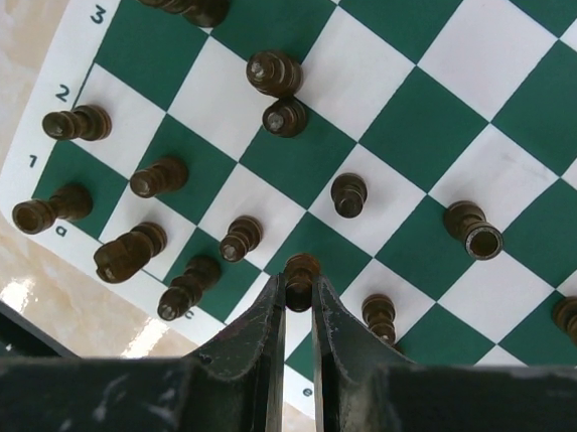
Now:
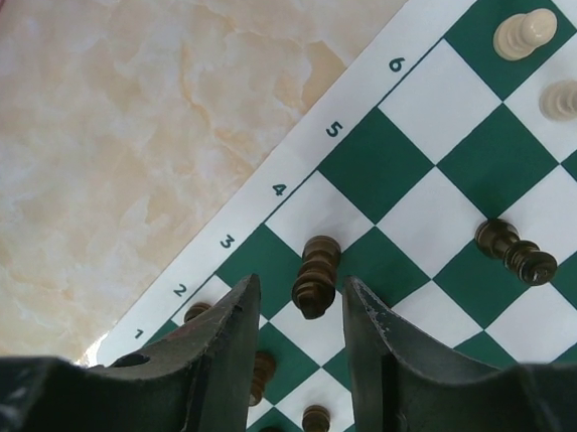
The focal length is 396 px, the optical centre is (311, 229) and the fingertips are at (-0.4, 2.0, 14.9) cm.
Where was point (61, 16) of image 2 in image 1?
out of view
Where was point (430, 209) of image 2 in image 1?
out of view
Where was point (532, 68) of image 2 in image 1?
out of view
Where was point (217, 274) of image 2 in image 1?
[97, 62]
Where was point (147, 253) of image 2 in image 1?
[18, 54]
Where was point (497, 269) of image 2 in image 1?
out of view
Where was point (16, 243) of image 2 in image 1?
out of view
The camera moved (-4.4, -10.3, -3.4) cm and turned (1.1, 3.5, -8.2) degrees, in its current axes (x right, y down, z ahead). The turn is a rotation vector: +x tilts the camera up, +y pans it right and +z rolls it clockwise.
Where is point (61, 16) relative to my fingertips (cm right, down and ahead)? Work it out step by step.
Match in image 1: out of view, so can't triangulate
Depth ≈ 17.1 cm
Right of the camera = (x − centre x) × depth / focal length = (61 − 311) × 17.1 / 396 = -10.8 cm
Down from the camera = (y − centre y) × depth / focal length = (16 − 229) × 17.1 / 396 = -9.2 cm
From the fingertips = (right, down, depth) − fingertips = (-10.8, -9.2, 17.1) − (-0.4, 2.0, 14.9) = (-10.4, -11.2, 2.2) cm
Between the fingers? no
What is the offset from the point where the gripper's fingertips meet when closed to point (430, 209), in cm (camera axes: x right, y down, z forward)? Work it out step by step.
Match in image 1: out of view, so can't triangulate
Depth ≈ 17.8 cm
Right of the camera = (x − centre x) × depth / focal length = (430 − 311) × 17.8 / 396 = 5.3 cm
Down from the camera = (y − centre y) × depth / focal length = (209 − 229) × 17.8 / 396 = -0.9 cm
From the fingertips = (right, down, depth) − fingertips = (5.3, -0.9, 17.8) − (-0.4, 2.0, 14.9) = (5.7, -2.9, 2.9) cm
Between the fingers? no
